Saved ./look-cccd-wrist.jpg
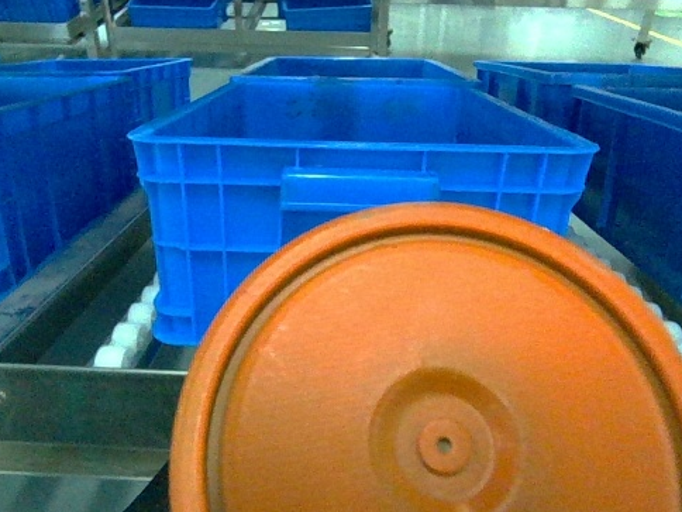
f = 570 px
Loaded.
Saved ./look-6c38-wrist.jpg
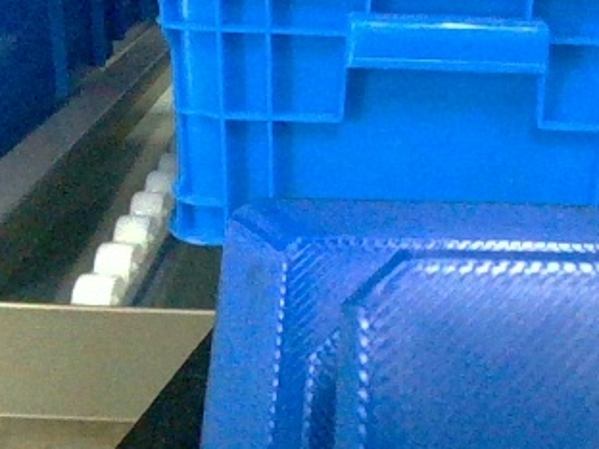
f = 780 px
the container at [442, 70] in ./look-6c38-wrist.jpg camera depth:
38.9 centimetres
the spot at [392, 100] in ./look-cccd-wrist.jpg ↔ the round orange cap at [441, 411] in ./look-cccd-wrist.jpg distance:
73.3 centimetres
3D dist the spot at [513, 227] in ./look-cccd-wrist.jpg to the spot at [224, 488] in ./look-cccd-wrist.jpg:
5.8 centimetres
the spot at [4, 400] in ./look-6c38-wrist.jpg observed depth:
42.2 centimetres
